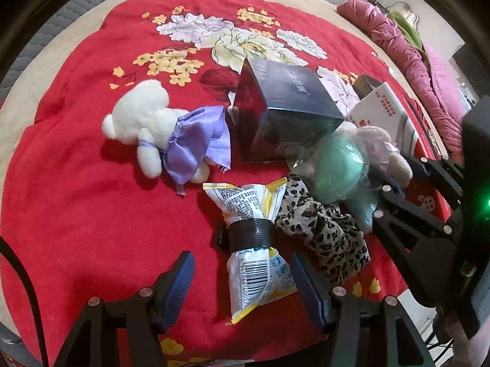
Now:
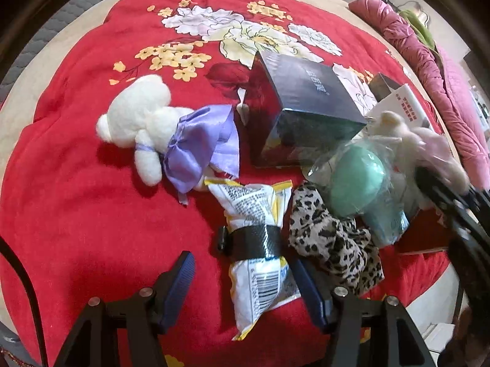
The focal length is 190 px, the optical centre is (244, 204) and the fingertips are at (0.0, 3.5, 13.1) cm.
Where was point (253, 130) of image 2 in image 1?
[242, 129]
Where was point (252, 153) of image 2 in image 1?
[241, 149]
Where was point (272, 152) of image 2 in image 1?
[260, 148]
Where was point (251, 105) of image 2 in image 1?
[240, 107]
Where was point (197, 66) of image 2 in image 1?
[191, 72]
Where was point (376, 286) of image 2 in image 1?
[363, 268]
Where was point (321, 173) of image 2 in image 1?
[305, 165]
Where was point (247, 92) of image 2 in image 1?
[236, 96]
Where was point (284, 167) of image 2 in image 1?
[271, 162]
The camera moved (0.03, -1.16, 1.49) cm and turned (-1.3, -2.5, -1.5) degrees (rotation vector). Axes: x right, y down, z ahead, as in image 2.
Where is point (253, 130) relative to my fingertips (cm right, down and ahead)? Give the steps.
Same point in image 1: (242, 129)
Lens distortion: small
Without the rotation = (242, 129) rotated by (1.3, 2.5, 1.5) degrees = (252, 124)
Disparity in y = 124 - 130 = -6 px, too small to triangulate
Estimated depth ≈ 14.4 cm
Right of the camera ≈ 0.7 cm
Down from the camera ≈ -6.0 cm
Offset = (right, down, depth) - fingertips = (0.7, -6.0, 14.4) - (0.0, 3.5, 13.1) = (0.7, -9.5, 1.3) cm
If I closed now, would that point be between the fingertips? no
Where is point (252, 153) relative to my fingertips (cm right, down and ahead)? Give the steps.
Same point in image 1: (241, 149)
Lens distortion: small
Without the rotation = (241, 149) rotated by (1.3, 2.5, 1.5) degrees = (251, 144)
Disparity in y = 144 - 153 = -9 px, too small to triangulate
Estimated depth ≈ 15.3 cm
Right of the camera = (x - centre x) × depth / focal length = (252 - 244) × 15.3 / 190 = 0.6 cm
Down from the camera = (y - centre y) × depth / focal length = (153 - 204) × 15.3 / 190 = -4.1 cm
Offset = (right, down, depth) - fingertips = (0.6, -4.1, 15.3) - (0.0, 3.5, 13.1) = (0.6, -7.6, 2.2) cm
If I closed now, would that point be between the fingertips? no
